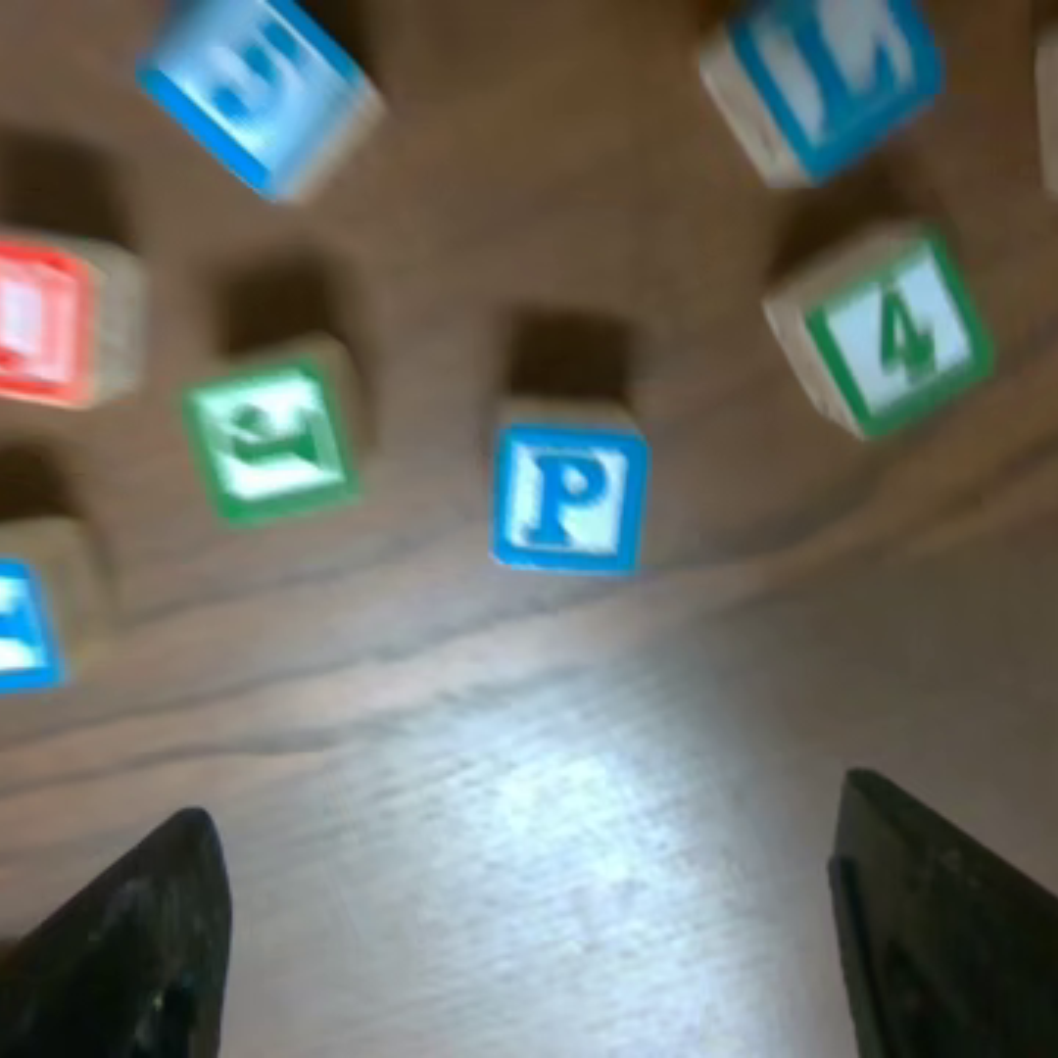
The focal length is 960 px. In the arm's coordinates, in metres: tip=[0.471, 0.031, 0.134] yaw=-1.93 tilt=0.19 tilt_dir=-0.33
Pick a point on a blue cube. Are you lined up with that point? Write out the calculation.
Blue cube: at (574, 468)
Going straight down, the gripper lands at: (508, 566)
Error right in the picture ≈ 0.013 m
Error up in the picture ≈ 0.021 m
Picture right, in the arm's axes = (cos(yaw), sin(yaw)) = (cos(-1.93), sin(-1.93)) = (-0.352, -0.936)
Picture up, in the arm's axes = (-sin(yaw), cos(yaw)) = (0.936, -0.352)
Move = error right × picture right + error up × picture up = 0.013 × (-0.352, -0.936) + 0.021 × (0.936, -0.352) = (0.015, -0.020) m
Target = tip + move = (0.471, 0.031) + (0.015, -0.020) = (0.486, 0.011) m
Distance to move = √(0.015² + (-0.020)²) = 0.025 m
Lined up (within 0.02 m)? 0.025 ≥ 0.02, so no
